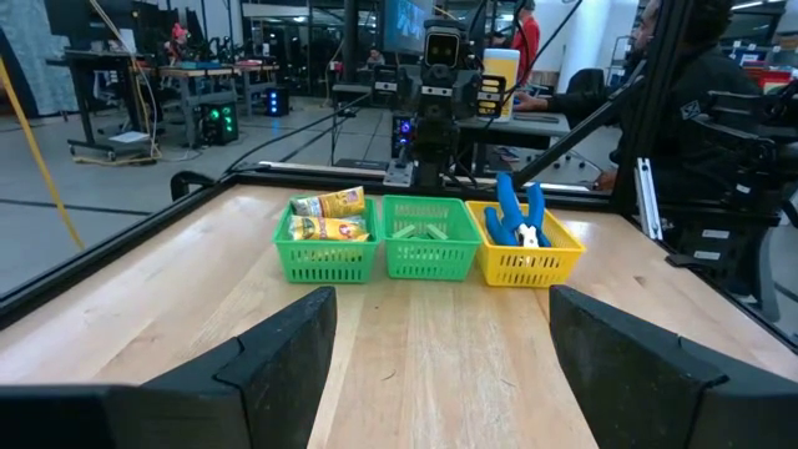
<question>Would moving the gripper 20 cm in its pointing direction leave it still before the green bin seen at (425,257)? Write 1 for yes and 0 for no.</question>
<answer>1</answer>
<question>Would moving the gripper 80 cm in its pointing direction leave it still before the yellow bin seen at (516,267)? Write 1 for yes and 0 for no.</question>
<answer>0</answer>
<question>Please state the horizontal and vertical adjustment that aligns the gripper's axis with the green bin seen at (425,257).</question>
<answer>In the gripper frame, pointing the fingers straight at the green bin seen at (425,257) calls for a shift of 1.5 cm right and 13.1 cm down.</answer>
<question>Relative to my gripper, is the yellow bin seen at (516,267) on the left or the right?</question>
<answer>I'd say right.</answer>
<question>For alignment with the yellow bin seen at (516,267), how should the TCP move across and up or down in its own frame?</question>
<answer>It's 11.7 cm right and 14.0 cm down in the gripper's frame.</answer>
